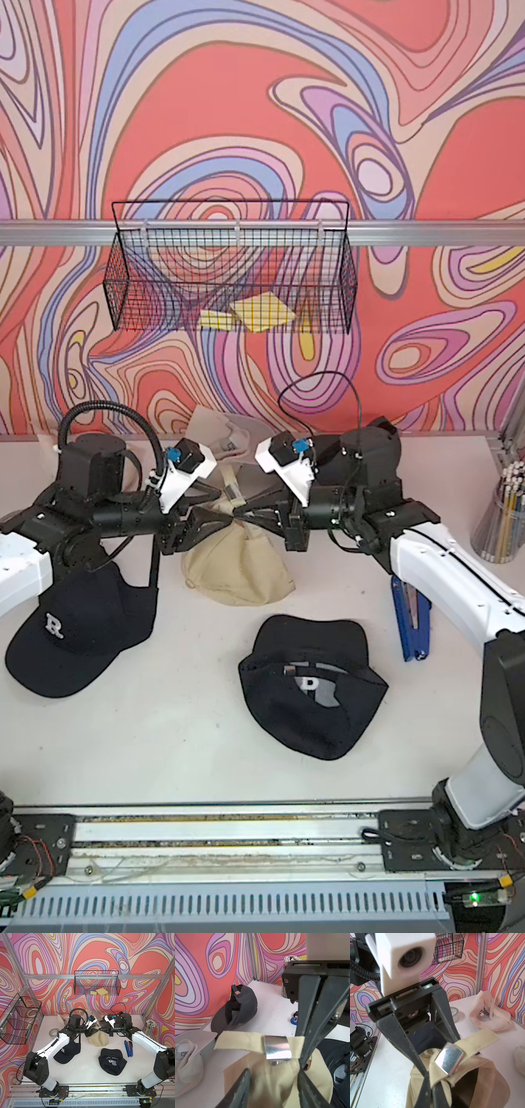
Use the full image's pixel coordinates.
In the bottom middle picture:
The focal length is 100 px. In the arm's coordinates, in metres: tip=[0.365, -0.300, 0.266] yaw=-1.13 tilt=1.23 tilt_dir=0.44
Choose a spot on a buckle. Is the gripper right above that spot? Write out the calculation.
Buckle: pixel (277, 1049)
Spot straight below the gripper: (272, 1074)
Offset right in the image ≈ 0.004 m
Offset up in the image ≈ 0.009 m
Image right, in the arm's axes = (cos(yaw), sin(yaw)) = (cos(-1.13), sin(-1.13)) = (0.427, -0.904)
Image up, in the arm's axes = (-sin(yaw), cos(yaw)) = (0.904, 0.427)
Move = offset right × image right + offset up × image up = 0.004 × (0.427, -0.904) + 0.009 × (0.904, 0.427) = (0.010, 0.000) m
New position = tip + move = (0.365, -0.300) + (0.010, 0.000) = (0.375, -0.300) m
Length of the move = √(0.010² + 0.000²) = 0.010 m
Lined up (within 0.02 m)? 0.010 < 0.02, so yes
